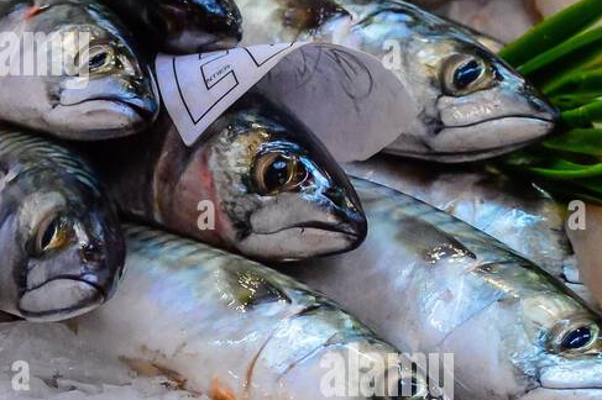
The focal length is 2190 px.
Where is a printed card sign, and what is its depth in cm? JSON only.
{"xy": [294, 85], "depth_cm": 77.2}
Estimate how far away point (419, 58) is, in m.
0.767
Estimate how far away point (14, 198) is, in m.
0.706
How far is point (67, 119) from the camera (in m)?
0.717
